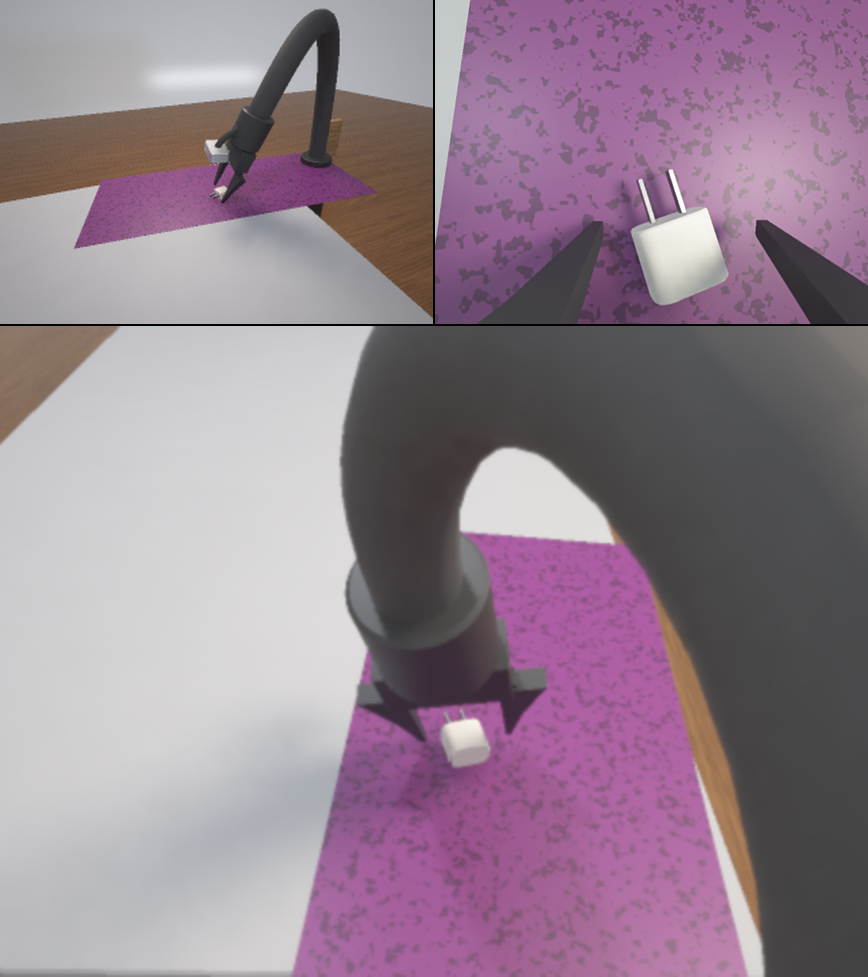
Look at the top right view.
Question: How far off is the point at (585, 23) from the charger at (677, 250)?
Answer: 10.4 centimetres

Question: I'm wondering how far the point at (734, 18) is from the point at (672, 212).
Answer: 10.1 centimetres

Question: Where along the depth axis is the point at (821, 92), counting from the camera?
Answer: 15.0 centimetres

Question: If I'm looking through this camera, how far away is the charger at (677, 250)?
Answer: 10.5 centimetres

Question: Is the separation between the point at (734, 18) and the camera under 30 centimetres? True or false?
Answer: true

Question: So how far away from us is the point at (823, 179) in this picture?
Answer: 14.4 centimetres

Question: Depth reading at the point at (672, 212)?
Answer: 12.8 centimetres

